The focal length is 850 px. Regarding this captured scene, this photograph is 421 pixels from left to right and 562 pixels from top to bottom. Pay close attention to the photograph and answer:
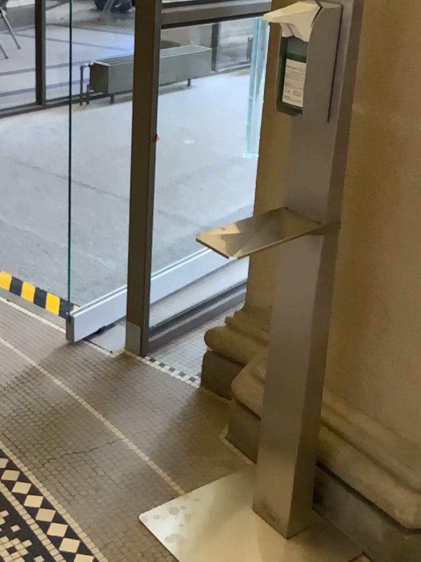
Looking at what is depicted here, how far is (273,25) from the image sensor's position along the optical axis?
173cm

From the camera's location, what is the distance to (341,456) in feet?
7.24

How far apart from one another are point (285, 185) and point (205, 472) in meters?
0.89

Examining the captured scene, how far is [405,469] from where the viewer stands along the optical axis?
209cm

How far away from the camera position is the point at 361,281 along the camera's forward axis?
210 cm

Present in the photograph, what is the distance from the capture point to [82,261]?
3.62 meters

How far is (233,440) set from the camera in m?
2.52

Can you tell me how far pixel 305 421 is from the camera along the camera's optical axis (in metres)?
2.13

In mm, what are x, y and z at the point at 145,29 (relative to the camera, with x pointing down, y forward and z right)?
(-741, 2464, -190)

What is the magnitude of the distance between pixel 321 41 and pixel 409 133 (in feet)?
1.09

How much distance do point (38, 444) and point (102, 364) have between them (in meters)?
0.49

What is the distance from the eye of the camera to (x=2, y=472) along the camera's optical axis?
233cm

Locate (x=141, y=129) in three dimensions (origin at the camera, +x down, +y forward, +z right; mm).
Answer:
(-466, 2603, -211)

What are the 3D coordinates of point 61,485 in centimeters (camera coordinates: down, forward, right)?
(54, 231, -39)

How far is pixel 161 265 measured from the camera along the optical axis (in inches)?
142
